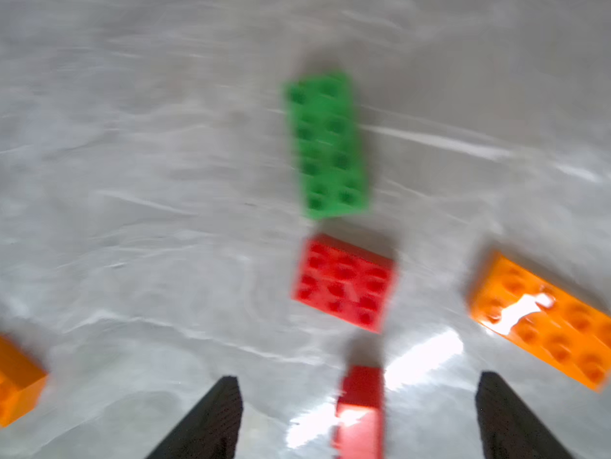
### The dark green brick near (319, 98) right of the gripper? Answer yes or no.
No.

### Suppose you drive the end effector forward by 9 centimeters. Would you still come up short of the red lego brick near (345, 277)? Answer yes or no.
No.

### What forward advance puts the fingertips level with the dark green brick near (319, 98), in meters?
About 0.100 meters.

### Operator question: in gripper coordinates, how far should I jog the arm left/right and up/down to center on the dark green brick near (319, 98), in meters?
0.017 meters left / 0.061 meters up.

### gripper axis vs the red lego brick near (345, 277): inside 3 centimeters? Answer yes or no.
Yes.

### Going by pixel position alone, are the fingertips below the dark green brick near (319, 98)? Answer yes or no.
Yes.

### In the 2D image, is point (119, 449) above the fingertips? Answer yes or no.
No.

